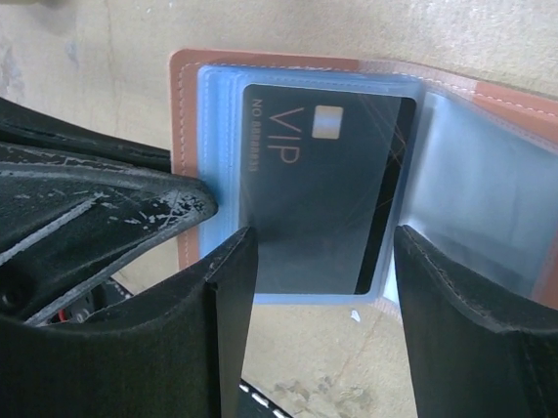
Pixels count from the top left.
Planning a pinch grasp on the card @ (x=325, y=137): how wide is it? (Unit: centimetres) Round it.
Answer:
I'd estimate 5 cm.
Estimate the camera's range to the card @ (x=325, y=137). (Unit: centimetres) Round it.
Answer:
Roughly 13 cm from the viewpoint.
